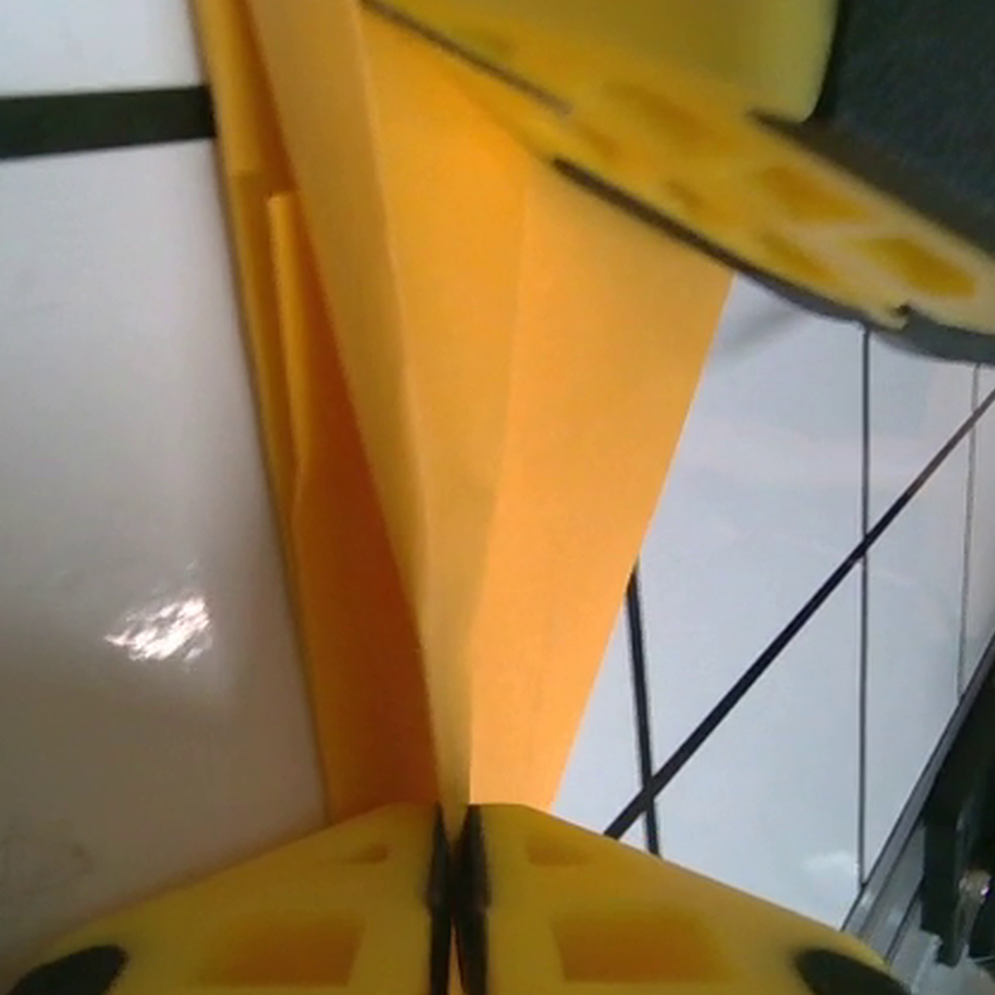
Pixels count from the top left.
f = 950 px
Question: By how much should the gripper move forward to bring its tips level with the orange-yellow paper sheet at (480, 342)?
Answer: The orange-yellow paper sheet at (480, 342): 0.025 m.

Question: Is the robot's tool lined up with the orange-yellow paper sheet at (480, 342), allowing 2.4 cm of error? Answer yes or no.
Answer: No

